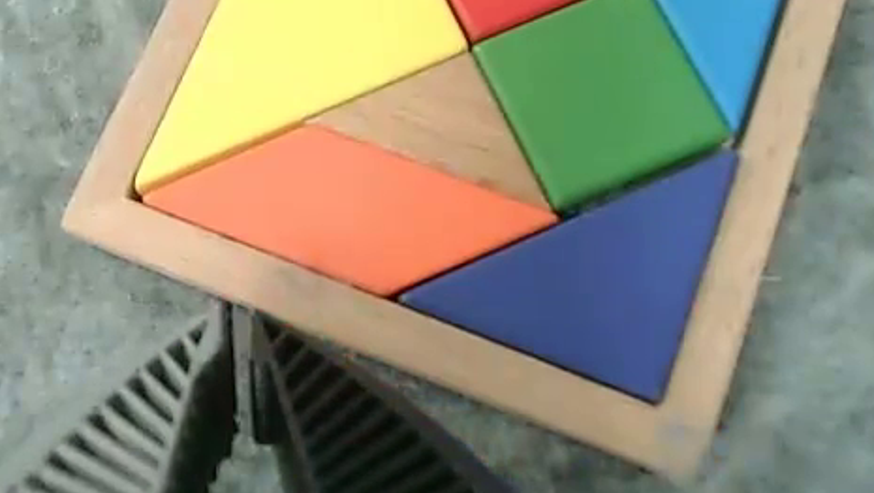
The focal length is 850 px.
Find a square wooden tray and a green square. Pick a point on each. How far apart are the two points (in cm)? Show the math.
Square wooden tray: pixel (668, 439), depth ≈ 14.0 cm
Green square: pixel (606, 102), depth ≈ 15.5 cm
Difference in the image plane ≈ 5.8 cm
Depth difference = 15.5 − 14.0 = 1.5 cm
Straight-line distance = √(difference in the image plane² + depth difference²) = √(5.8² + 1.5²) = 6.0 cm
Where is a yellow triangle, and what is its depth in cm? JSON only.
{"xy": [333, 8], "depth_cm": 16.3}
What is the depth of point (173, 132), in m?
0.16
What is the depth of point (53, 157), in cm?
16.9
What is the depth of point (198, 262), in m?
0.15
